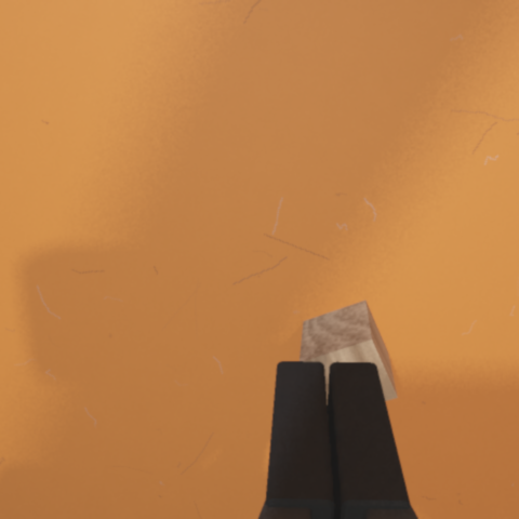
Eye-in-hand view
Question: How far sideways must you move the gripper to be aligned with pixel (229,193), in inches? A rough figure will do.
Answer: Left by 1 inch.

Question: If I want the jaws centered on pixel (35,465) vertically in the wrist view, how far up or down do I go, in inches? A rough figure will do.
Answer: Down by 3 inches.

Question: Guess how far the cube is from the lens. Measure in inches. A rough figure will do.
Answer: About 5 inches.

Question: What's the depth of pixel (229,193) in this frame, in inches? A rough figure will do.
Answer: About 5 inches.

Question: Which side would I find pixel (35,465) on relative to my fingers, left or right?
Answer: Left.

